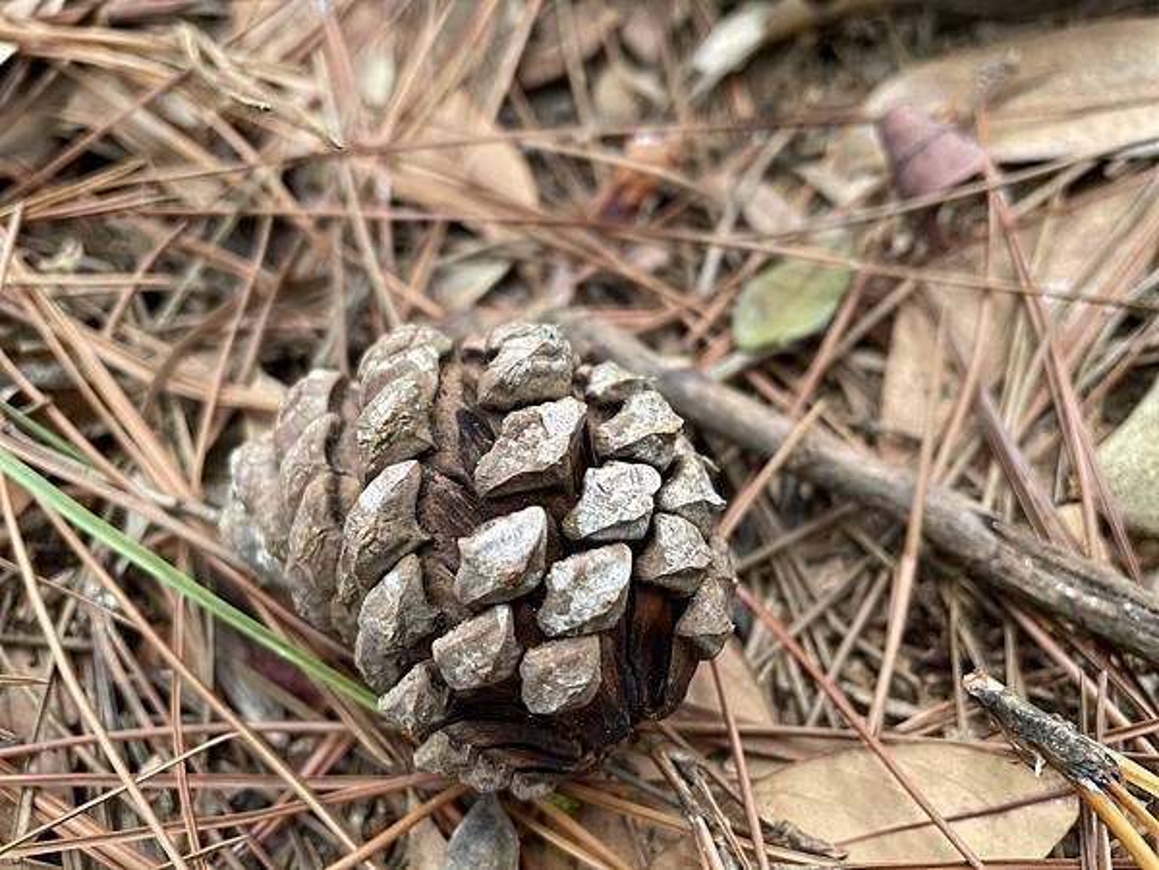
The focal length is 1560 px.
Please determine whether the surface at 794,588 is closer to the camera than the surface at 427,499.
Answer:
No.
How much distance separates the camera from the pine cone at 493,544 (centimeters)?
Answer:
17.5
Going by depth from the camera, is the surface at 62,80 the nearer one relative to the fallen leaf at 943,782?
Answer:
No.
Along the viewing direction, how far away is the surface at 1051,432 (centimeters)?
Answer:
22.4
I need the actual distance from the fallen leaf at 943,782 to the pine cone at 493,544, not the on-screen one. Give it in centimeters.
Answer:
6.7
